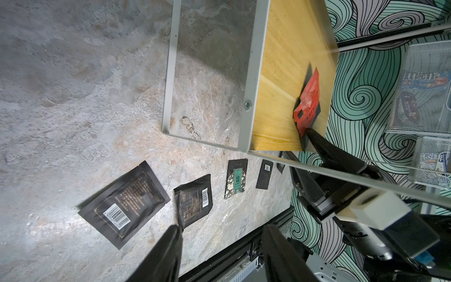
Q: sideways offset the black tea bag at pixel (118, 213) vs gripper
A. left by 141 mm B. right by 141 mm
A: A
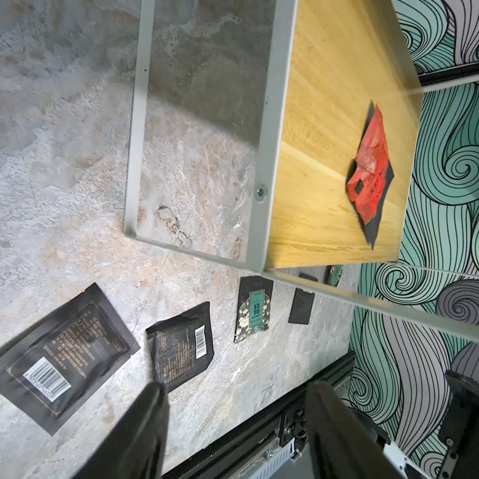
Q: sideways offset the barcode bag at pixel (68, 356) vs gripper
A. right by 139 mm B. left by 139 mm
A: B
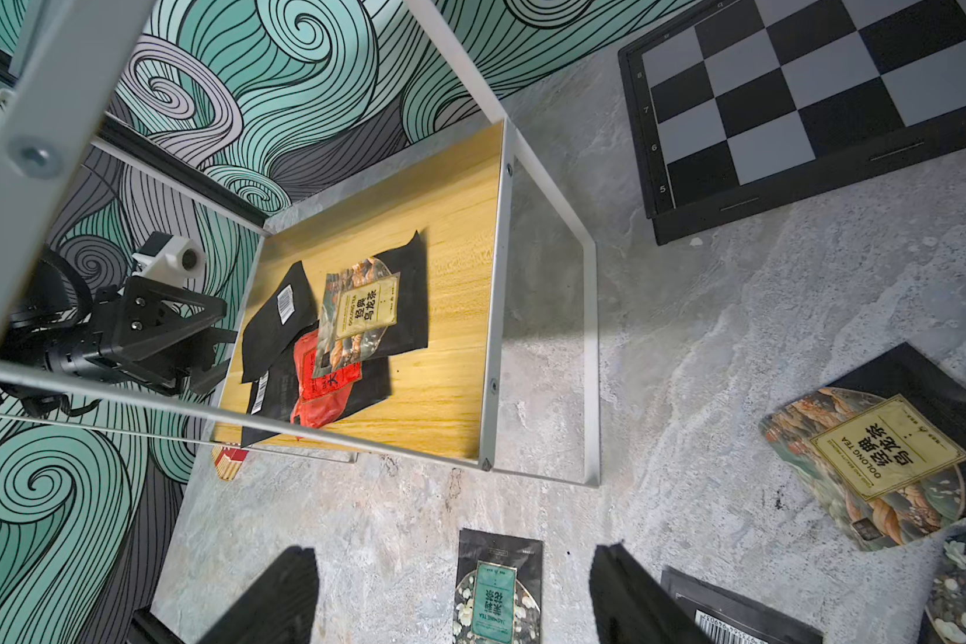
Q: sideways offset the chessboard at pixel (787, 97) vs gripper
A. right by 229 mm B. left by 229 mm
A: A
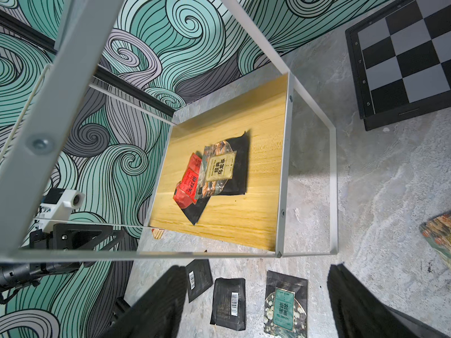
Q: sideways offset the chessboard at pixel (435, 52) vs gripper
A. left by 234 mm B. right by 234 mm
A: B
